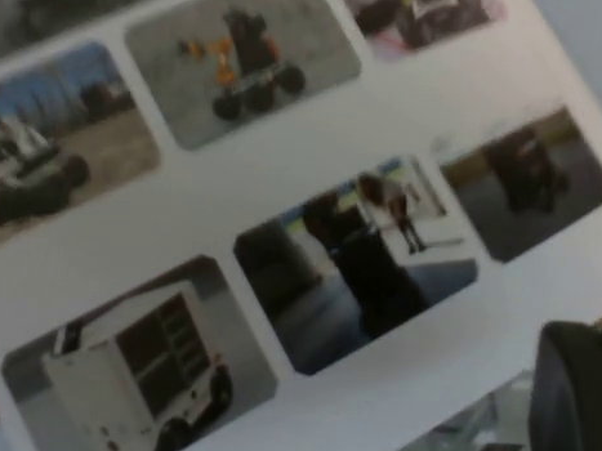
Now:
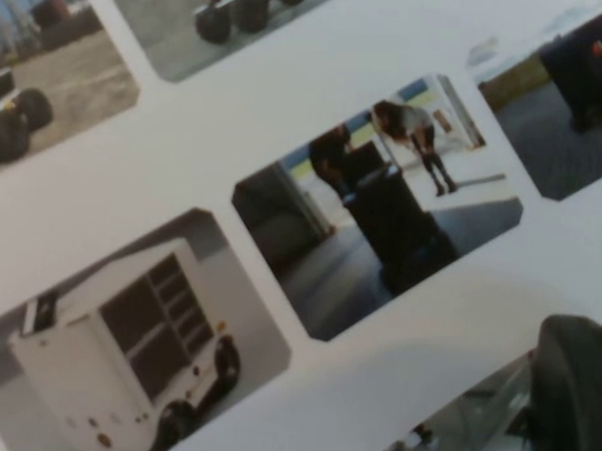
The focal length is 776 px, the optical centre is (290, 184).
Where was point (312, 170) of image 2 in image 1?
[304, 227]
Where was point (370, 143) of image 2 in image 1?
[354, 207]
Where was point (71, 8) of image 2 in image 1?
[112, 91]
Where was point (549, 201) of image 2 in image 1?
[498, 263]
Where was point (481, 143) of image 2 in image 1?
[443, 213]
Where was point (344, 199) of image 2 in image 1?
[331, 252]
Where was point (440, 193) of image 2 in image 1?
[412, 252]
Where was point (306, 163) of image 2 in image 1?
[299, 220]
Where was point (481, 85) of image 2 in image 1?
[441, 167]
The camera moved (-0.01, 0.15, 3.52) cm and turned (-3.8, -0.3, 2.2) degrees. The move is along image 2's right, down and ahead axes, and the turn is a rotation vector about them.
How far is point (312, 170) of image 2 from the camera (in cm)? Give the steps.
In image 1: (304, 227)
Lens distortion: small
With the camera's turn undone = (304, 227) rotated by (3.8, 0.3, -2.2) degrees = (309, 175)
Parallax in y = 175 - 170 = 5 px, too small to triangulate
Depth ≈ 15.9 cm
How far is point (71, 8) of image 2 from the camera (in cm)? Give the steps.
In image 1: (112, 91)
Lens distortion: small
With the camera's turn undone = (112, 91) rotated by (3.8, 0.3, -2.2) degrees = (110, 45)
Parallax in x = 110 - 71 = 39 px
Pixels from centre = 110 - 290 = -180 px
Depth = (focal length · move right - pixels from centre · move ahead) / parallax = (776 · (-0.01) - (-180) · 3.52) / 39 = (-7.76 - (-633.6)) / 39 = 625.84 / 39 = 16.0 cm
